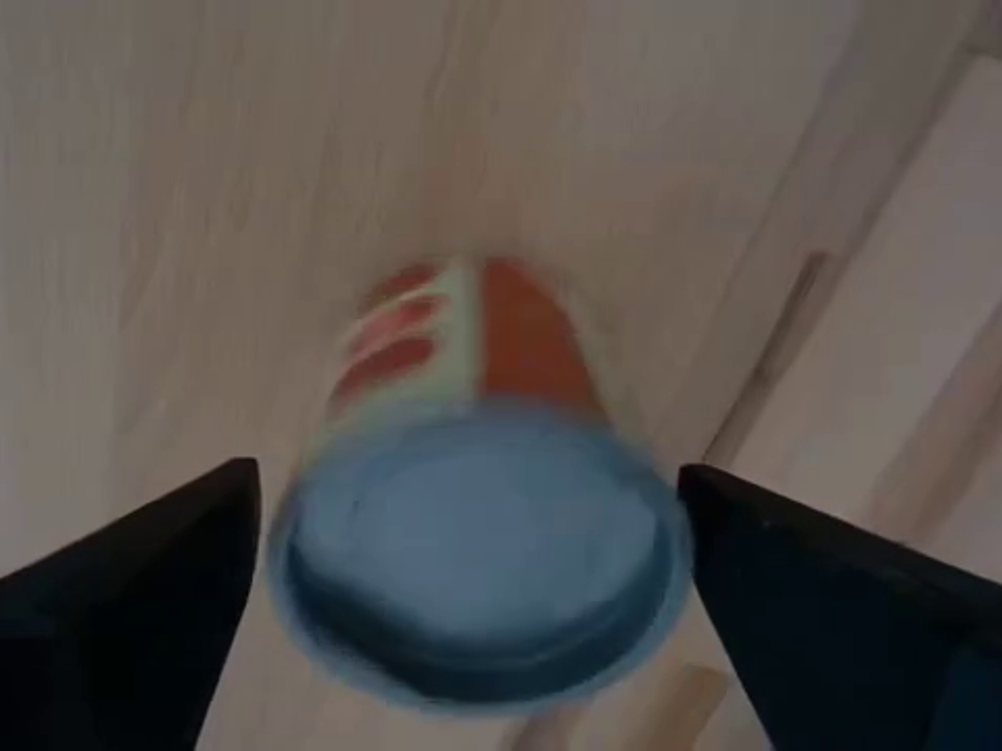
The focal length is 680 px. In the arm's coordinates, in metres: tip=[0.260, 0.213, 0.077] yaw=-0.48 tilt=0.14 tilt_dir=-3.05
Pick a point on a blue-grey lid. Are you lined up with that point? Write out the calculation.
Blue-grey lid: pixel (470, 545)
Where the gripper would land: (487, 500)
Error right in the picture ~ -0.002 m
Error up in the picture ~ -0.005 m
Picture right, in the arm's axes = (cos(yaw), sin(yaw)) = (cos(-0.48), sin(-0.48)) = (0.887, -0.462)
Picture up, in the arm's axes = (-sin(yaw), cos(yaw)) = (0.462, 0.887)
Move = error right * picture right + error up * picture up = -0.002 * (0.887, -0.462) + (-0.005) * (0.462, 0.887) = (-0.004, -0.004) m
Target = tip + move = (0.260, 0.213) + (-0.004, -0.004) = (0.256, 0.209) m
Distance to move = sqrt((-0.004)**2 + (-0.004)**2) = 0.006 m
Lined up (within 0.02 m)? 0.006 < 0.02, so yes
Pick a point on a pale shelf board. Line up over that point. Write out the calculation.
Pale shelf board: pixel (65, 249)
Where the gripper would land: (487, 500)
Error right in the picture ~ -0.093 m
Error up in the picture ~ 0.029 m
Picture right, in the arm's axes = (cos(yaw), sin(yaw)) = (cos(-0.48), sin(-0.48)) = (0.887, -0.462)
Picture up, in the arm's axes = (-sin(yaw), cos(yaw)) = (0.462, 0.887)
Move = error right * picture right + error up * picture up = -0.093 * (0.887, -0.462) + 0.029 * (0.462, 0.887) = (-0.069, 0.069) m
Target = tip + move = (0.260, 0.213) + (-0.069, 0.069) = (0.191, 0.282) m
Distance to move = sqrt((-0.069)**2 + 0.069**2) = 0.098 m
Lined up already (within 0.02 m)? 0.098 >= 0.02, so no
